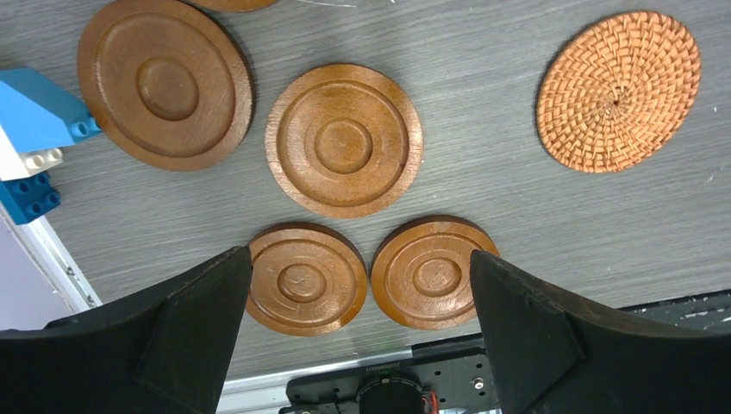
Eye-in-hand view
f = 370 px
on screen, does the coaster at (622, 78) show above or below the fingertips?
The coaster at (622, 78) appears above the fingertips in the photo.
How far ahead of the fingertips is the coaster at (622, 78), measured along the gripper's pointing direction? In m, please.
Close to 0.144m.
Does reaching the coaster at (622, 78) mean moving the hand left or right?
It's right for the coaster at (622, 78).
